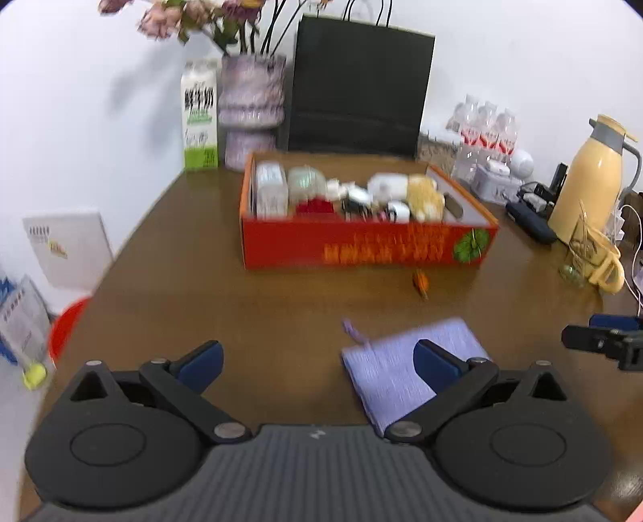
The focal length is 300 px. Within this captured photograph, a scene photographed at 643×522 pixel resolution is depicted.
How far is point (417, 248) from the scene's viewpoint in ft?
1.132

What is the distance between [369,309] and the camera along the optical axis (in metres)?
0.303

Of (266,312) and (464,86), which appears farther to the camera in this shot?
(464,86)

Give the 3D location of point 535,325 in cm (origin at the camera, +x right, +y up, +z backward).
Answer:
(27.2, -7.1, -30.1)

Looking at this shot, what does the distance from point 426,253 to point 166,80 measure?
2.146ft

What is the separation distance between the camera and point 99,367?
0.075m

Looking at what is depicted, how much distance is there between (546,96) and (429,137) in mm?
445

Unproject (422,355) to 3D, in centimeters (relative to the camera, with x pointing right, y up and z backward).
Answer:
(4.6, -3.9, -12.4)

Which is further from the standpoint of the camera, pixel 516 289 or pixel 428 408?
pixel 516 289

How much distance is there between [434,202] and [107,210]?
2.778 ft

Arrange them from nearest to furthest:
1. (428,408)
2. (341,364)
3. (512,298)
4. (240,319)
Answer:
(428,408), (341,364), (240,319), (512,298)

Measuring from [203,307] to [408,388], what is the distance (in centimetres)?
20.7

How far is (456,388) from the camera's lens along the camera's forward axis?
0.075 metres

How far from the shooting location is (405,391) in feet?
0.731

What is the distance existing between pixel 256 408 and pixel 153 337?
0.121 metres

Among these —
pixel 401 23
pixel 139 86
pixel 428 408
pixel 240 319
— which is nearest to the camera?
pixel 428 408

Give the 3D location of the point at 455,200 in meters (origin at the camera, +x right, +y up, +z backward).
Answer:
(0.220, 0.111, -0.443)

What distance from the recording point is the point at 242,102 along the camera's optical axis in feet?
1.541

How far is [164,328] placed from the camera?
25.6cm

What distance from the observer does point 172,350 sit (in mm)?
239

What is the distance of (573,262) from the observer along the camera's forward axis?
0.387 m

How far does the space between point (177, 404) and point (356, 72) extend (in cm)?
56.5

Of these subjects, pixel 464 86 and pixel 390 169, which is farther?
pixel 464 86
